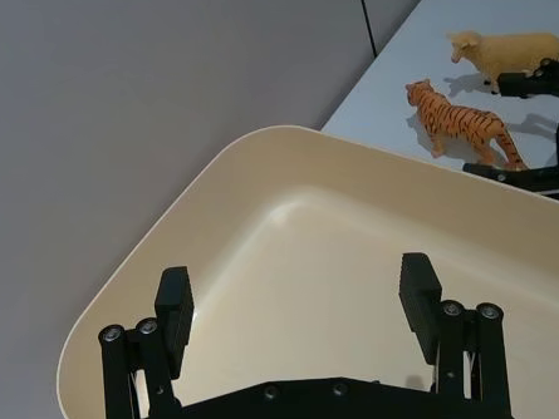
pixel (401,183) / pixel (216,197) distance (centimeters):
13
estimated 3D distance, pixel (373,260) to pixel (401,222) (centimeters):
3
measured depth of the storage box near (246,148) (centimeters):
37
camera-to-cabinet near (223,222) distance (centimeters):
Not in frame
